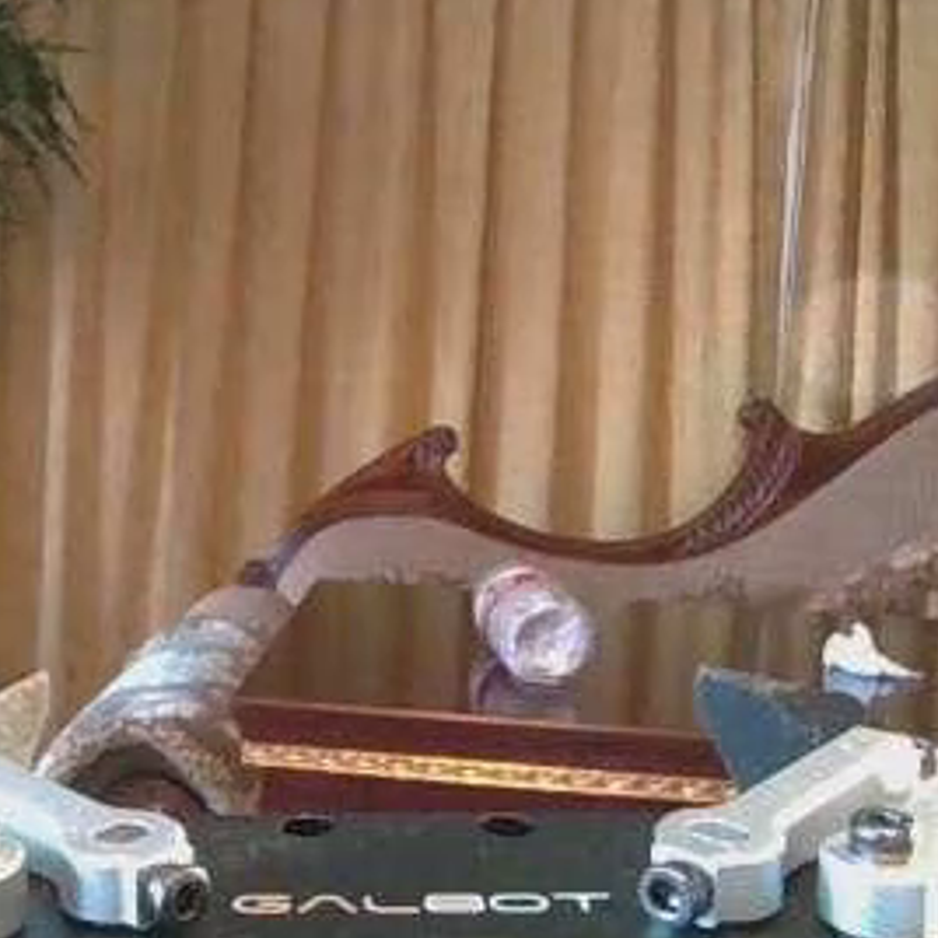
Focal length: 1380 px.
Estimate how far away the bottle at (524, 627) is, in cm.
92.5
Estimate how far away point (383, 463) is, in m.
2.433
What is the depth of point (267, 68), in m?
2.994
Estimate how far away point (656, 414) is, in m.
2.923
